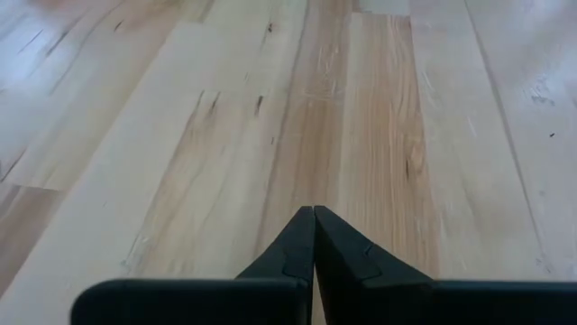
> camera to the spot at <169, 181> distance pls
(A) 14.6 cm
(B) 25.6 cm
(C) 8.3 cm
A
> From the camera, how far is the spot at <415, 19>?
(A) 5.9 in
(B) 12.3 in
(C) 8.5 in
C
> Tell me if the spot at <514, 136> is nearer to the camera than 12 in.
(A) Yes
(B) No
A
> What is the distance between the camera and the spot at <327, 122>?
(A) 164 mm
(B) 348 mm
A
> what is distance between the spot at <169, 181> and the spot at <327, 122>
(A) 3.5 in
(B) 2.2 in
A
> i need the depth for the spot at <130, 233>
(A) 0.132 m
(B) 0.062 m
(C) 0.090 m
A
